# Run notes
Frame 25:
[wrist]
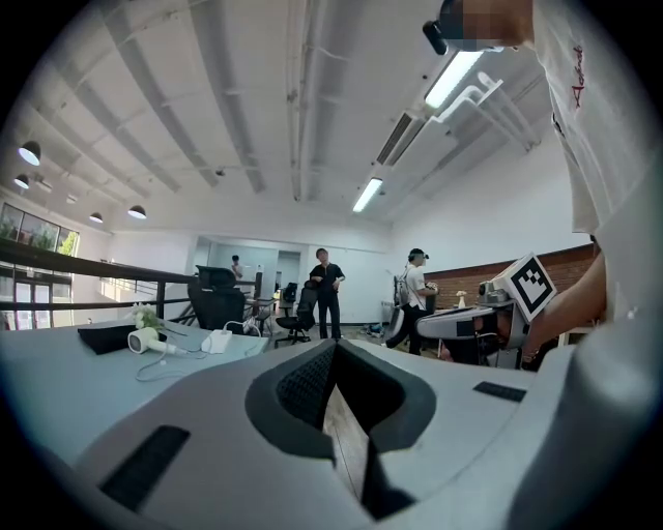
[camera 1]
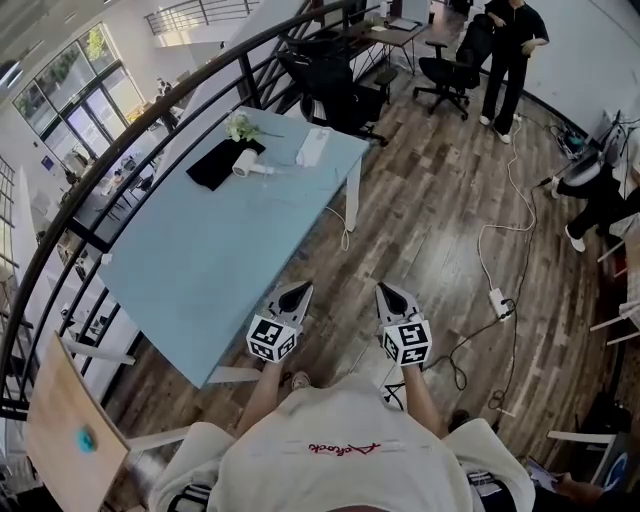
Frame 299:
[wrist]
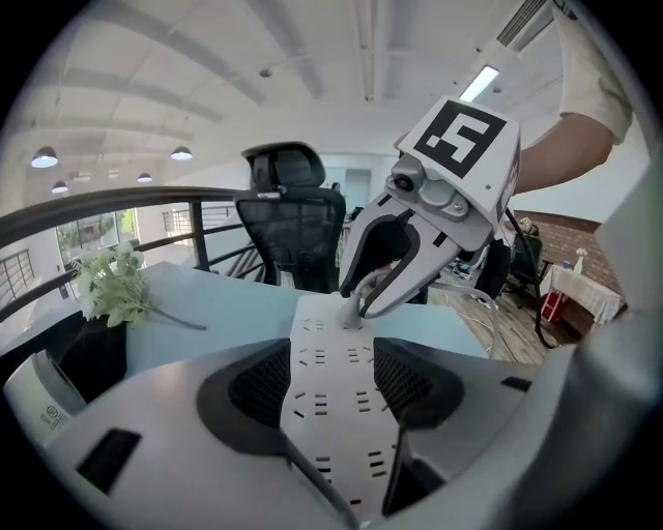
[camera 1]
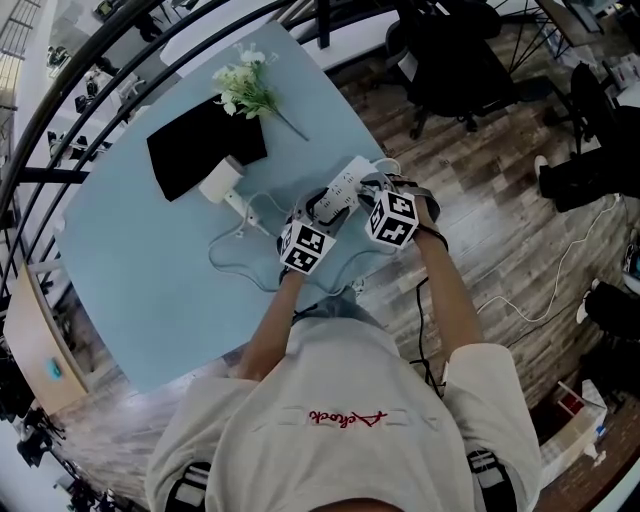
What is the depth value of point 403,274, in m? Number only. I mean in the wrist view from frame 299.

0.13

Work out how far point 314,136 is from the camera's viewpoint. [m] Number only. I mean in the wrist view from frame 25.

2.31

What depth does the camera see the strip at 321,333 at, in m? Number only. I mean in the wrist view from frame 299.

0.16

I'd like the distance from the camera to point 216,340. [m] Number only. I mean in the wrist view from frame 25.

0.53

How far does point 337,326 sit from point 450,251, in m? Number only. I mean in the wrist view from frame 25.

2.55

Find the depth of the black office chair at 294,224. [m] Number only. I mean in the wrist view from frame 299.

0.60

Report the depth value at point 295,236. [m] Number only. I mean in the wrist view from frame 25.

4.20

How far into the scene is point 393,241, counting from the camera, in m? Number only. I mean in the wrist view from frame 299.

0.16

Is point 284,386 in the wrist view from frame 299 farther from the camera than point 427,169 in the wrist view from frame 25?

No.

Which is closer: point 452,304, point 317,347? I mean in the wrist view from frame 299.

point 317,347

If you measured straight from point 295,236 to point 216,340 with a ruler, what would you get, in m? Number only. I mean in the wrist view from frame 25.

3.86

